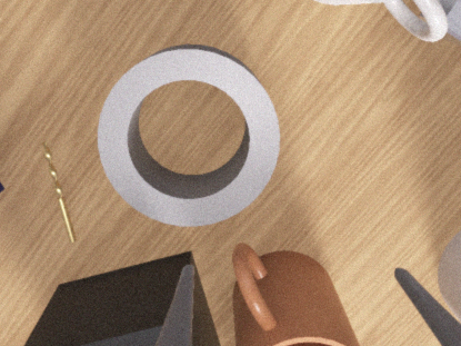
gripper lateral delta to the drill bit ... left: 13.3 cm
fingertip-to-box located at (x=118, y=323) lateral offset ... left: 8.0 cm
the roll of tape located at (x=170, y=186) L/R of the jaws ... left
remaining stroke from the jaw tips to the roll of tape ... 17.8 cm
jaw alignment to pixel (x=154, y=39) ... left: 6.1 cm, up: 5.3 cm
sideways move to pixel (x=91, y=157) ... left: 10.9 cm
